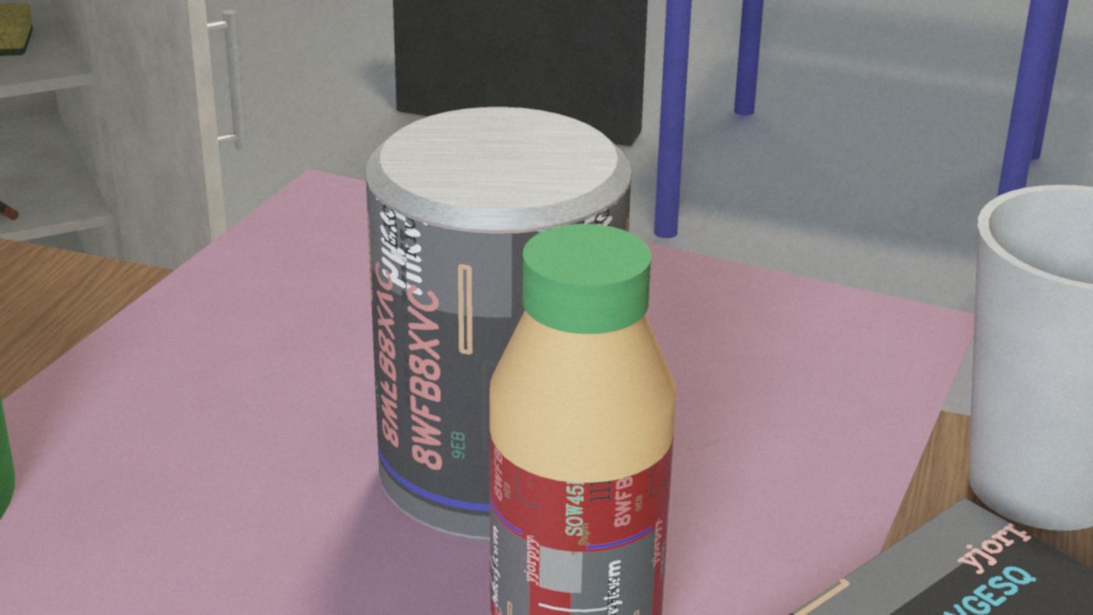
the bottle at (581, 434) depth value = 0.388 m
distance camera to the can at (465, 283) = 0.441 m
the point at (1053, 357) depth estimate = 0.464 m
the point at (36, 485) depth (from camera) = 0.510 m
the point at (471, 152) z-depth = 0.463 m
Euclidean distance the bottle at (581, 434) to the can at (465, 283) = 0.071 m
the point at (471, 152) ↔ the point at (459, 286) distance = 0.043 m
the point at (459, 286) camera distance = 0.442 m
